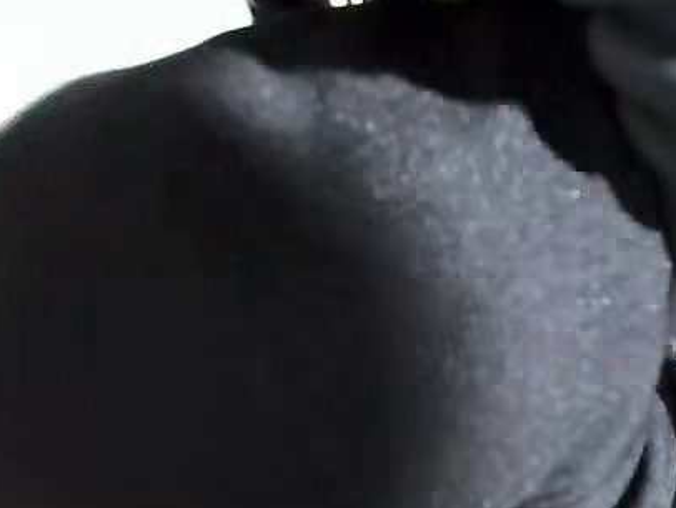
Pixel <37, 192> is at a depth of 73 mm.
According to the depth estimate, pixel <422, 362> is 60 mm from the camera.
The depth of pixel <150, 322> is 66 mm.
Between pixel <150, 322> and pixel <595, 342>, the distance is 58 mm.
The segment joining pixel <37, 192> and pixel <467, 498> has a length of 65 mm.
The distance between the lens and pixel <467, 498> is 60 mm.
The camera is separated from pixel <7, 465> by 69 mm.
